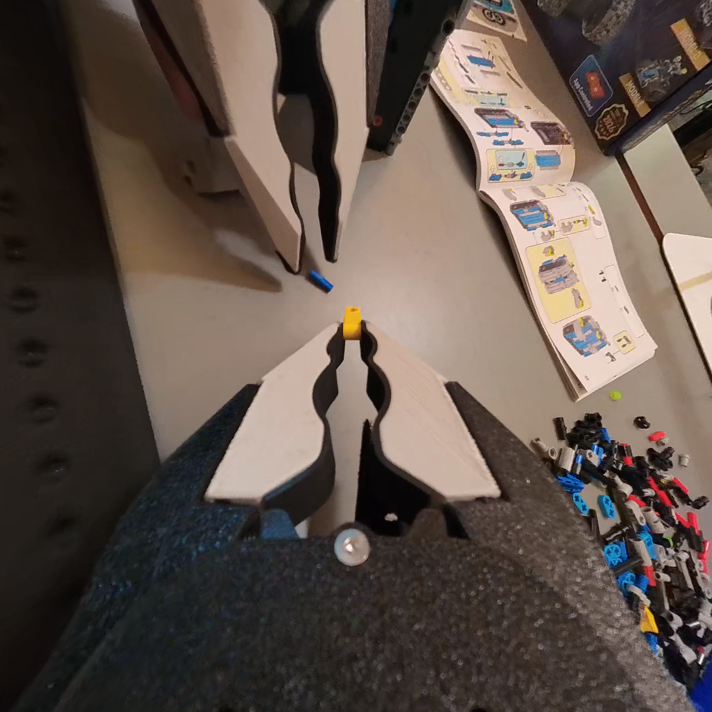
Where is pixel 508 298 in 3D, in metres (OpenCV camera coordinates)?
(0.120, -0.045, 0.234)

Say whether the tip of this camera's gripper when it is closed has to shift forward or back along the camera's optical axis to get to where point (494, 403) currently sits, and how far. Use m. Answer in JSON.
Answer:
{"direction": "forward", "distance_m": 0.052}

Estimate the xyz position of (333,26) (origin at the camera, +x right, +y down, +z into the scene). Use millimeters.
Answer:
(-9, -124, 113)

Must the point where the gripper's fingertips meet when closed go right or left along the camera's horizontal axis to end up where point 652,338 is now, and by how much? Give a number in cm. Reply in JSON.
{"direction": "right", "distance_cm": 28.5}

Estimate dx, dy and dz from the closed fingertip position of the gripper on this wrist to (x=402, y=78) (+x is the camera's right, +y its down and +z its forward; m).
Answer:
(0.028, -0.150, 0.025)

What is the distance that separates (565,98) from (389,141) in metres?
0.285

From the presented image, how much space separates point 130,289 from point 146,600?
0.473ft

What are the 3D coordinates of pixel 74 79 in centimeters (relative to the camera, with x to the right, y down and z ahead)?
(-15.0, -14.7, 15.9)

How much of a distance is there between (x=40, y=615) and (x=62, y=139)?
0.628 feet

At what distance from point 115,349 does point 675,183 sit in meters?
0.617

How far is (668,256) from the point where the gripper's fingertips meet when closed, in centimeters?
39.8

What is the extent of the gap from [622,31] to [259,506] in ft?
1.662

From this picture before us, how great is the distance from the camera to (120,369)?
0.126m

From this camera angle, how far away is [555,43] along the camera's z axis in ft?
1.128

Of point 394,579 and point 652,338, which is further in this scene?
point 652,338

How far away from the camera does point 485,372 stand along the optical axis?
0.682 ft

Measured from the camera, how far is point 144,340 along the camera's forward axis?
142 millimetres

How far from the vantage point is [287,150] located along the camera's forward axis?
0.554ft

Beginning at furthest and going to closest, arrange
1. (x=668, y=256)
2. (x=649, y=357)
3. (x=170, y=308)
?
(x=668, y=256) → (x=649, y=357) → (x=170, y=308)

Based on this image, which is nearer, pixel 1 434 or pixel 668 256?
pixel 1 434

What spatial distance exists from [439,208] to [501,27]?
0.284 metres

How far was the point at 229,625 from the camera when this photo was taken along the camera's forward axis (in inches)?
1.69

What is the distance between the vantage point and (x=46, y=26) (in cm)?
14.9

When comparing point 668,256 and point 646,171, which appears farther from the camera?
point 646,171

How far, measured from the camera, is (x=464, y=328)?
212 mm

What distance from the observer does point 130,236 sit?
0.494 ft

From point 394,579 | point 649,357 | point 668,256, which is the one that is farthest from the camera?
point 668,256
